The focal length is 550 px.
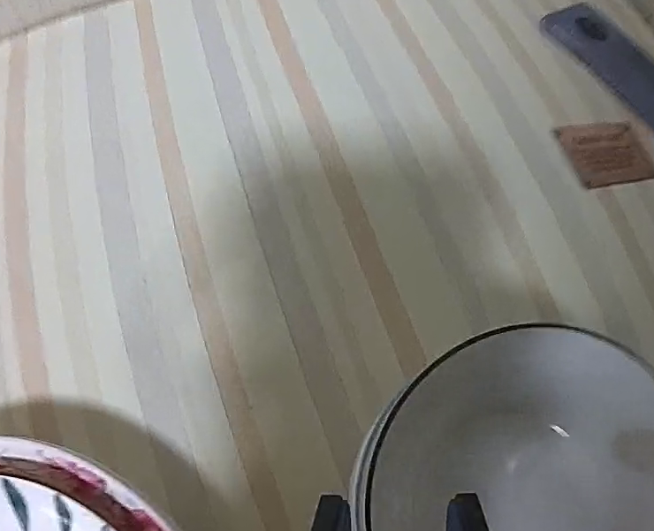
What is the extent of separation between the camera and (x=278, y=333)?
0.835ft

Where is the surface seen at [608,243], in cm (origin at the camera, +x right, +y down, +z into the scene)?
(16.6, -1.8, 29.3)

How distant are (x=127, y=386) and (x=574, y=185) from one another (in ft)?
0.905

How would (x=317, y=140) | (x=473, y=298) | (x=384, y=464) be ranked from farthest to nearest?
(x=317, y=140)
(x=473, y=298)
(x=384, y=464)

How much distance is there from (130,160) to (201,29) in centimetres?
11.1

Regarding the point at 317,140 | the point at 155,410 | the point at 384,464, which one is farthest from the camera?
the point at 317,140

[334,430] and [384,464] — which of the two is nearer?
[384,464]

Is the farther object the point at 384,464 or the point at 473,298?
the point at 473,298

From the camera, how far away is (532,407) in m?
0.164

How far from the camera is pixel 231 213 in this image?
279mm

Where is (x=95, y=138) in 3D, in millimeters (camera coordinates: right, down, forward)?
(-136, -79, 293)

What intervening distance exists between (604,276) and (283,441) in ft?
0.658

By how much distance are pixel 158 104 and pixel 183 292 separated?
0.123 m

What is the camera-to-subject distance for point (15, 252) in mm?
262

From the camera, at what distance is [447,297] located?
0.269 meters

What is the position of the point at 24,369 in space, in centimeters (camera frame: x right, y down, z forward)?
(-15.2, 4.4, 23.7)

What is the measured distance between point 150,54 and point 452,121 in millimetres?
195

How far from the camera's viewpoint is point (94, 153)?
289 millimetres

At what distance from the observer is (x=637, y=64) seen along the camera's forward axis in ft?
1.181

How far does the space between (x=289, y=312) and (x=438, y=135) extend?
0.140 m

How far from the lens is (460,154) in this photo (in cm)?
30.7

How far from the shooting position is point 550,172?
30.9 cm

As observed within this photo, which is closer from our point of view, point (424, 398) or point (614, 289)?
point (424, 398)
